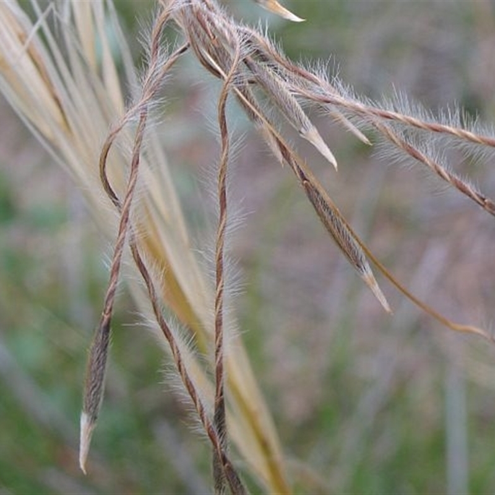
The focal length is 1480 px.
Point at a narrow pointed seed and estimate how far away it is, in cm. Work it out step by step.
Pixel: (94, 388)
Edge pixels: (83, 472), (104, 315)
Size in pixels = sqrt((104 - 83)^2 + (472 - 315)^2) = 158 px
Actual size ≈ 1.1 cm
Distance = focal length * actual size / size in pixels = 1480 * 1.1 / 158 = 10.3 cm
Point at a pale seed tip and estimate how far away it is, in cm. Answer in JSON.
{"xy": [85, 439], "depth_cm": 10.4}
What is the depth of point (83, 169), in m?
0.11
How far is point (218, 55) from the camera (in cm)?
9.7
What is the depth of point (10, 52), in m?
0.11
